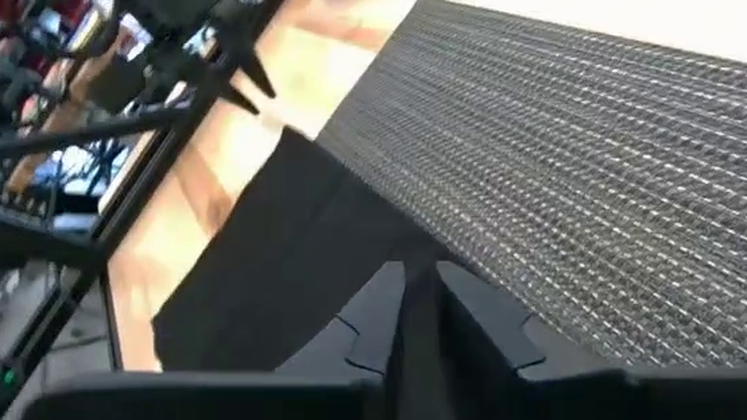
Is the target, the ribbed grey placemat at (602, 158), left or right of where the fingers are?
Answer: right
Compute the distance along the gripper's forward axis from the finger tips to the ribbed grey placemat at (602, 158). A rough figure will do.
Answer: around 4 inches
